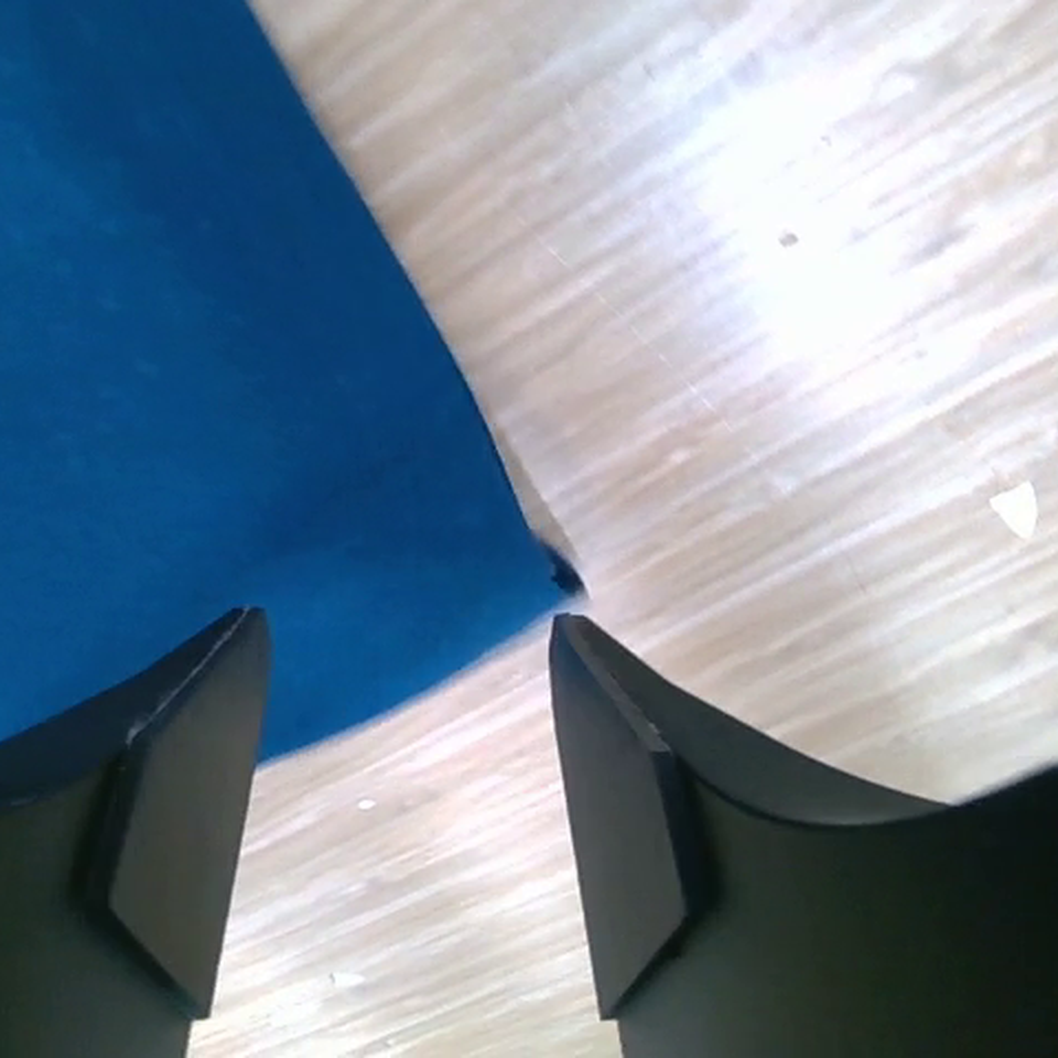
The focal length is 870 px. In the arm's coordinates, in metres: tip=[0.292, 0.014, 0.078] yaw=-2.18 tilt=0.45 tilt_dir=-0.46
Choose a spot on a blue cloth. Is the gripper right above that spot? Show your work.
Blue cloth: at (87, 373)
Going straight down, the gripper lands at: (429, 488)
Offset right in the image ≈ -0.077 m
Offset up in the image ≈ 0.029 m
Image right, in the arm's axes = (cos(yaw), sin(yaw)) = (cos(-2.18), sin(-2.18)) = (-0.572, -0.820)
Image up, in the arm's axes = (-sin(yaw), cos(yaw)) = (0.820, -0.572)
Move = offset right × image right + offset up × image up = -0.077 × (-0.572, -0.820) + 0.029 × (0.820, -0.572) = (0.068, 0.047) m
Goal = tip + move = (0.292, 0.014) + (0.068, 0.047) = (0.360, 0.061) m
Length of the move = √(0.068² + 0.047²) = 0.083 m
Lined up (within 0.02 m)? 0.083 ≥ 0.02, so no
